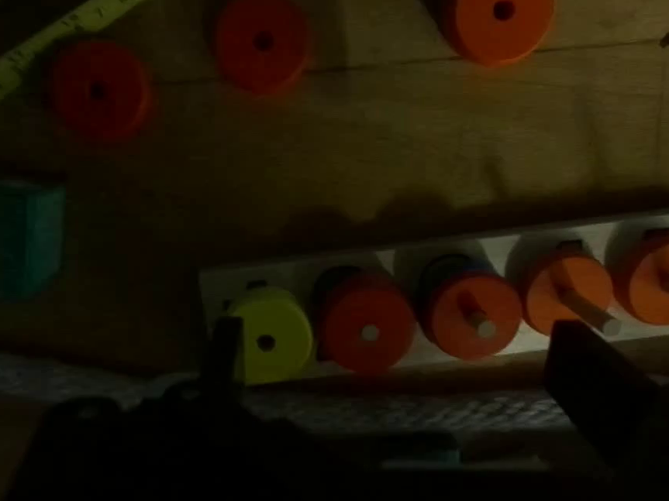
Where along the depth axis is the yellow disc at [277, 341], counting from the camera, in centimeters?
Approx. 22 cm

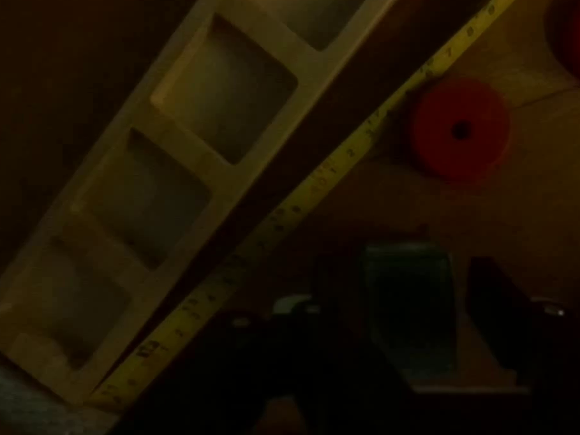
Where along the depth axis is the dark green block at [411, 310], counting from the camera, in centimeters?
Approx. 14 cm

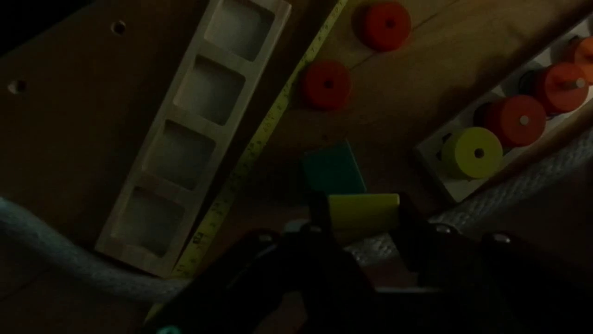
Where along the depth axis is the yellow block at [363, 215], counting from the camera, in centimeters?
Approx. 15 cm

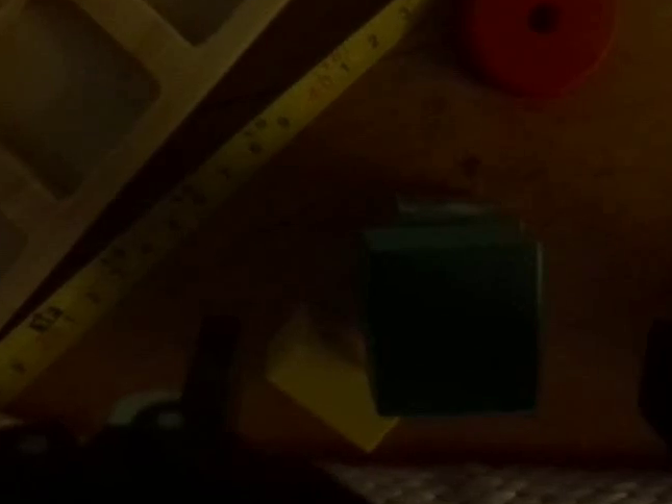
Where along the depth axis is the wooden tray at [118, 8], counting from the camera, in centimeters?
Approx. 18 cm

